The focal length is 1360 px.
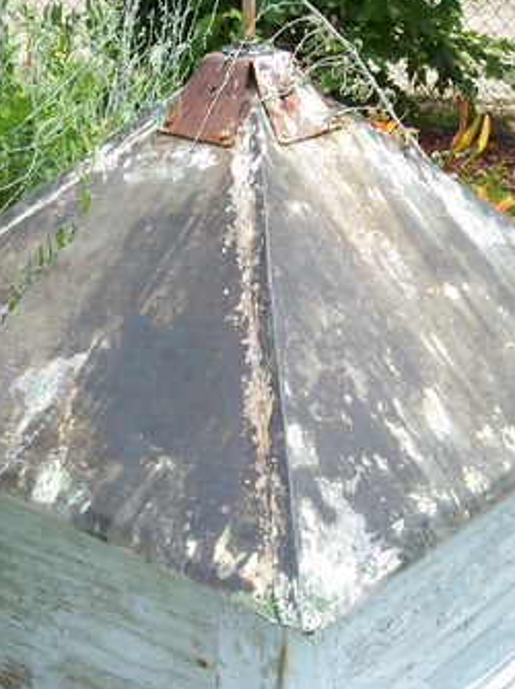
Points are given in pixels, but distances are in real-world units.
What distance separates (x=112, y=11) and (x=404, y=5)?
342 cm

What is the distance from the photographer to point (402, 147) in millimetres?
2049

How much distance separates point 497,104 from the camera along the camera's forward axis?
7.72 m

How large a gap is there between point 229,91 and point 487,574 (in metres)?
0.80

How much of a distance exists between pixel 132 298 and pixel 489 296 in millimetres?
502

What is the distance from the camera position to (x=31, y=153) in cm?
257

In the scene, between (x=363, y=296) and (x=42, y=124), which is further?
(x=42, y=124)

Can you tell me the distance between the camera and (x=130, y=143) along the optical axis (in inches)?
76.0

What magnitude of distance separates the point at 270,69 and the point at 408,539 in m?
0.67

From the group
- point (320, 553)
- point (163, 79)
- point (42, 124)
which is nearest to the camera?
point (320, 553)

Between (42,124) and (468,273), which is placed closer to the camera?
(468,273)

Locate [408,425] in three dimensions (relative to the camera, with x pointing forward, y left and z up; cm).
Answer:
(162, -18, -10)

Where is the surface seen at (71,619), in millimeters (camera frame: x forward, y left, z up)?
(1854, 254, -374)

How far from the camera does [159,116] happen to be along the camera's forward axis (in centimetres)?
200

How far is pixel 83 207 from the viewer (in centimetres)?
177

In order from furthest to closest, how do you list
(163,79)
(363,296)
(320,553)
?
1. (163,79)
2. (363,296)
3. (320,553)

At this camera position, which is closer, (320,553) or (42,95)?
(320,553)

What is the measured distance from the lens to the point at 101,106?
3088 mm

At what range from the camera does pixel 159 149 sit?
1865mm

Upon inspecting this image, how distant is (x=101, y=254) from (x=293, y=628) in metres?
0.62

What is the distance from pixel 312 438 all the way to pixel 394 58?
5067 millimetres

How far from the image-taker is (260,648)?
1.62 m

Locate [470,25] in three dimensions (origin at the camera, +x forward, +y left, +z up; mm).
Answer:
(10156, -1592, 2378)
